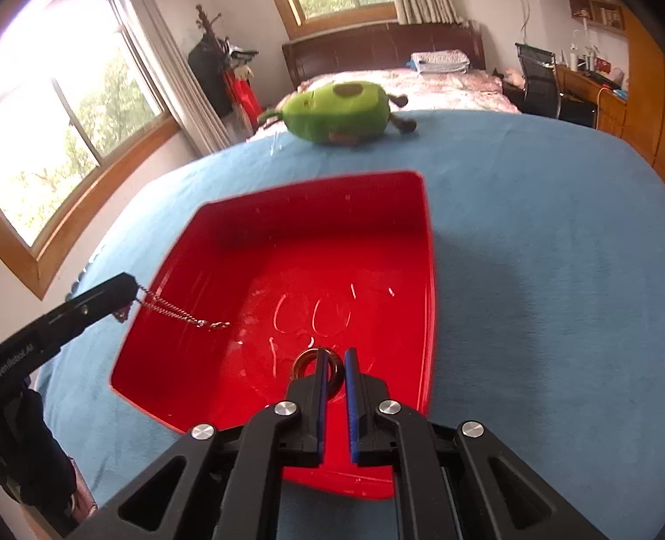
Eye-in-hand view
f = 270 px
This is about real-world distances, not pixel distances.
distance point column 159, row 241 to point column 413, row 181: 42.8 centimetres
extra camera distance point column 159, row 241 compared to point column 422, row 426: 34.5 centimetres
viewer distance to point column 143, row 154: 128.6 centimetres
point column 413, row 181 range from camera: 20.9 centimetres
camera depth of point column 326, row 60: 189.5 centimetres
measured distance point column 288, row 58 to point column 326, row 60: 35.5 centimetres
distance point column 547, row 261 to point column 422, row 426: 21.7 centimetres
more distant of point column 288, row 58 / point column 547, row 261: Point column 288, row 58
